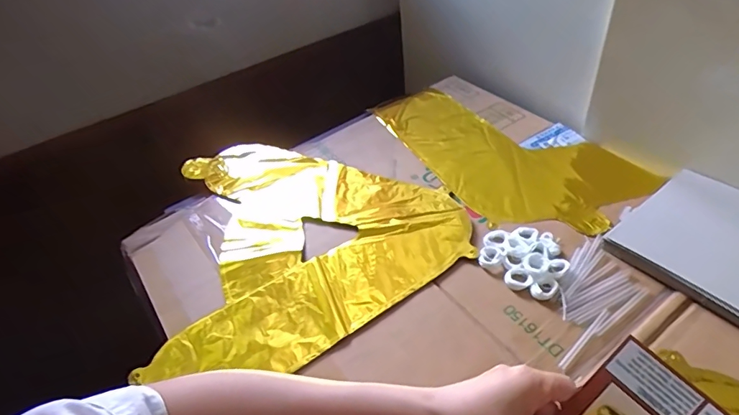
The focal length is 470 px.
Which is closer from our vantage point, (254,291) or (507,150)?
(254,291)

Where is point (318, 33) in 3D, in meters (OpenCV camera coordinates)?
(-0.144, -0.497, 1.336)

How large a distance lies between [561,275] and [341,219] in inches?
9.93

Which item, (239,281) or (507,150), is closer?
(239,281)

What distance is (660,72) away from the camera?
59.2cm

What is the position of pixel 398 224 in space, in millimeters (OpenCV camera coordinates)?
(34, 20, 552)

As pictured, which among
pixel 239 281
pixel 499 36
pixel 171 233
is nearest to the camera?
pixel 239 281

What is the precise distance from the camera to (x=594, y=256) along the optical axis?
0.498 m

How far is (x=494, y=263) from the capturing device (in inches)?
19.69

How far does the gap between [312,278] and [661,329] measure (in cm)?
34.2

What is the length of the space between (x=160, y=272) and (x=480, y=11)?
3.259 ft

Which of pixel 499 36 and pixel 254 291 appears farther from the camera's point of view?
pixel 499 36

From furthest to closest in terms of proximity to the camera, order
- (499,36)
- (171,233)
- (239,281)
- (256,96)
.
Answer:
(499,36) > (256,96) > (171,233) > (239,281)

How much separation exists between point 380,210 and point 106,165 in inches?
23.92

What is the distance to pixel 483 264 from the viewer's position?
50.2cm

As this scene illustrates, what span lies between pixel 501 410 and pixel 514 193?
31.4cm

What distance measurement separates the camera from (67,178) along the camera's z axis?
2.851 feet

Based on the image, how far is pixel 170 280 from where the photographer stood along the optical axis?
55.3cm

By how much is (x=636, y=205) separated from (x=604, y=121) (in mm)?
147

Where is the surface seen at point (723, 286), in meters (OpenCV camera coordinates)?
(0.341, 0.076, 0.451)

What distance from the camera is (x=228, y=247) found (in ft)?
1.841

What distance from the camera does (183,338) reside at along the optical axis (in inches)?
18.88

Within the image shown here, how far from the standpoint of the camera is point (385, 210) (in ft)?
1.876
